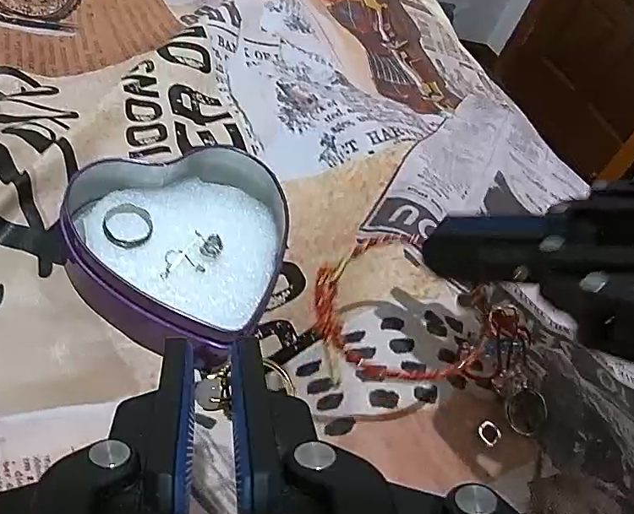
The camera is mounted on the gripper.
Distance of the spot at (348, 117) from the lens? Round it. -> About 32 cm
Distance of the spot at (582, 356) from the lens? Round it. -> About 24 cm
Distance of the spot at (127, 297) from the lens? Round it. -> About 19 cm
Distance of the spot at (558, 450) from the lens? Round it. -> About 19 cm
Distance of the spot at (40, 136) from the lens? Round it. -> About 25 cm
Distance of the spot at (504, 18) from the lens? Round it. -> About 204 cm
